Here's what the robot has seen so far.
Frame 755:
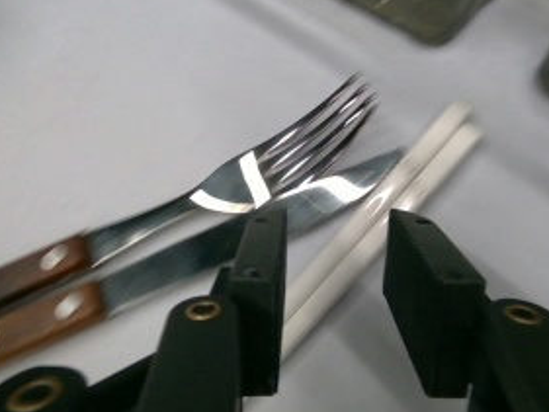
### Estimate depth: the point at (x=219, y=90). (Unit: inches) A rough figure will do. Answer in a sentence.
The depth of the point at (x=219, y=90) is 7 inches.

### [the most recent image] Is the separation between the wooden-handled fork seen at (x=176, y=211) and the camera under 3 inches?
no

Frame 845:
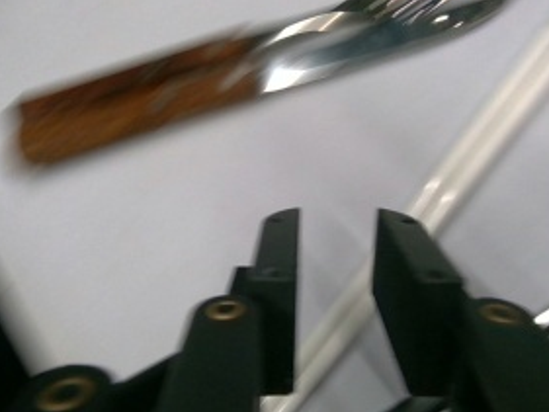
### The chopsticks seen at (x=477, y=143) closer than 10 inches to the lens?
yes

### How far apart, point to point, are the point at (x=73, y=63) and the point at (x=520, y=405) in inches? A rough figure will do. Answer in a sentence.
In the real scene, the point at (x=73, y=63) and the point at (x=520, y=405) are separated by 8 inches, point to point.

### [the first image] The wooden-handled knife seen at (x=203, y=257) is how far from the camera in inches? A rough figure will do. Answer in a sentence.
The wooden-handled knife seen at (x=203, y=257) has a depth from the camera of 5 inches.

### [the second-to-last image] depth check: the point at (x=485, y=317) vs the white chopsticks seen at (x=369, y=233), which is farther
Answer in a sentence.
When the point at (x=485, y=317) and the white chopsticks seen at (x=369, y=233) are compared by camera distance, the farther is the white chopsticks seen at (x=369, y=233).

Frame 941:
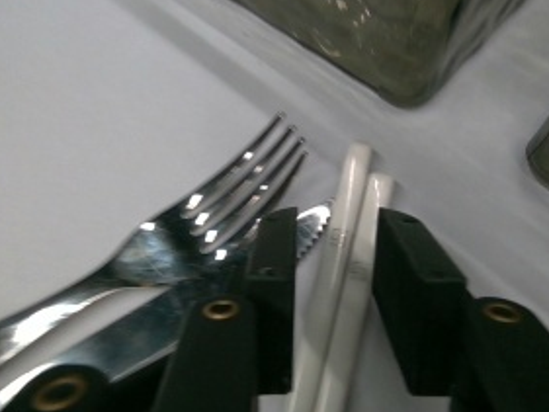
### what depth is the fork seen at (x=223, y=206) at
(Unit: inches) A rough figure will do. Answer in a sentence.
The fork seen at (x=223, y=206) has a depth from the camera of 5 inches.

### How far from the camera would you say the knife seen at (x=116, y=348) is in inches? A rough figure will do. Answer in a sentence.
In camera coordinates, the knife seen at (x=116, y=348) has a depth of 4 inches.

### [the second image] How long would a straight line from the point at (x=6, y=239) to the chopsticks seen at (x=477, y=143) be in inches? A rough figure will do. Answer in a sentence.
The Euclidean distance from the point at (x=6, y=239) to the chopsticks seen at (x=477, y=143) measures 7 inches.

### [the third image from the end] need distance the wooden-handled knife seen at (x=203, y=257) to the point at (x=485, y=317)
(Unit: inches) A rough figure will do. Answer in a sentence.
The Euclidean distance from the wooden-handled knife seen at (x=203, y=257) to the point at (x=485, y=317) measures 3 inches.

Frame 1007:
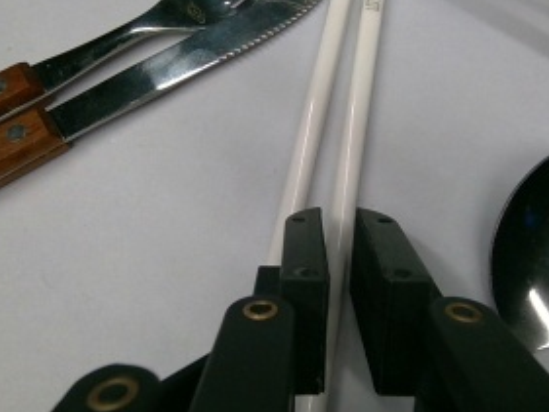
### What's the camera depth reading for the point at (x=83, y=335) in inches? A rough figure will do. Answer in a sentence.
In this image, the depth of the point at (x=83, y=335) is roughly 4 inches.

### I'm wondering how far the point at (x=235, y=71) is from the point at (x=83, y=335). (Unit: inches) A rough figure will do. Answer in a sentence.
The actual distance between the point at (x=83, y=335) and the point at (x=235, y=71) is close to 3 inches.

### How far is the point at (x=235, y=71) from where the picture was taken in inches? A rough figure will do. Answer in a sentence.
The distance from the camera to the point at (x=235, y=71) comes out to 5 inches.

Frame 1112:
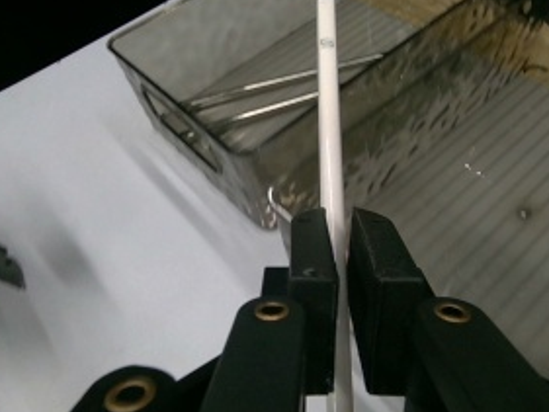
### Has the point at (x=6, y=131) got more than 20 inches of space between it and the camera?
no

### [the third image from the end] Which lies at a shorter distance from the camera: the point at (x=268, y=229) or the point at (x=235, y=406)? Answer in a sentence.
Between the point at (x=268, y=229) and the point at (x=235, y=406), the one that comes first in depth is the point at (x=235, y=406).

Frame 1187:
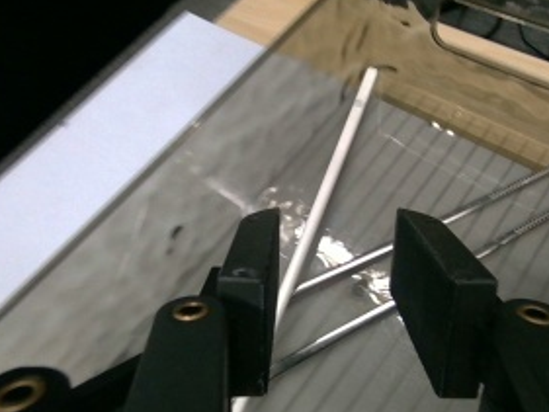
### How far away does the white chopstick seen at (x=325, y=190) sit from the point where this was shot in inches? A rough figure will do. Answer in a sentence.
Seen from the camera, the white chopstick seen at (x=325, y=190) lies at a depth of 9 inches.

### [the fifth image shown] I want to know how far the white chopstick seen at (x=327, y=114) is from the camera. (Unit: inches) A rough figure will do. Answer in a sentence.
The photo places the white chopstick seen at (x=327, y=114) at a depth of 4 inches.

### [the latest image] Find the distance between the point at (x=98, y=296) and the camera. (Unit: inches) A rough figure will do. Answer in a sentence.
Relative to the camera, the point at (x=98, y=296) sits at a depth of 7 inches.

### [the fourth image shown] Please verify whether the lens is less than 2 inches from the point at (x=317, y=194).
no

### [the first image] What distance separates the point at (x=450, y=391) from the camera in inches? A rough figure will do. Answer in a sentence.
The estimated depth of the point at (x=450, y=391) from the camera is 3 inches.

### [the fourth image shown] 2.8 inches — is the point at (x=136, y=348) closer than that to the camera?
no

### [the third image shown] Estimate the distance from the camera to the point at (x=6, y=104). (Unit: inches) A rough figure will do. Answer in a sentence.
The point at (x=6, y=104) lies at roughly 6 inches from the camera.

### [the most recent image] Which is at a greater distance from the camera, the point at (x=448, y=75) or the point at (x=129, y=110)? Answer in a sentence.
Of the two, the point at (x=448, y=75) and the point at (x=129, y=110), the farther is the point at (x=129, y=110).

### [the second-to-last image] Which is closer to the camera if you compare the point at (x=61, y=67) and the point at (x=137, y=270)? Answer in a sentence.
The nearer to the camera, of the point at (x=61, y=67) and the point at (x=137, y=270), is the point at (x=137, y=270).

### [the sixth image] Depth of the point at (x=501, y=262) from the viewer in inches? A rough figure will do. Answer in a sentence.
The distance from the camera to the point at (x=501, y=262) comes out to 7 inches.

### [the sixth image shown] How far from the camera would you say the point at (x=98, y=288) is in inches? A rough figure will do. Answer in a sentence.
Along the camera's viewing axis, the point at (x=98, y=288) is 7 inches out.

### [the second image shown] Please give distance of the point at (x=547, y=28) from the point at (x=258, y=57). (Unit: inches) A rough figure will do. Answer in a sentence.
A straight line from the point at (x=547, y=28) to the point at (x=258, y=57) would be 4 inches long.

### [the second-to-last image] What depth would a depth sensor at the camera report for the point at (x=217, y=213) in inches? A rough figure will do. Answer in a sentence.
Relative to the camera, the point at (x=217, y=213) sits at a depth of 11 inches.

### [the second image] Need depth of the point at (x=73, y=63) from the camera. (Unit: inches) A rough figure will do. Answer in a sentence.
From where the picture was taken, the point at (x=73, y=63) is about 8 inches away.

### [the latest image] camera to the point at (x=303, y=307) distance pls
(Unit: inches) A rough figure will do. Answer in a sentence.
Seen from the camera, the point at (x=303, y=307) lies at a depth of 8 inches.

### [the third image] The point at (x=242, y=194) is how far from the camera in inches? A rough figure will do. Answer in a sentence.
The depth of the point at (x=242, y=194) is 5 inches.

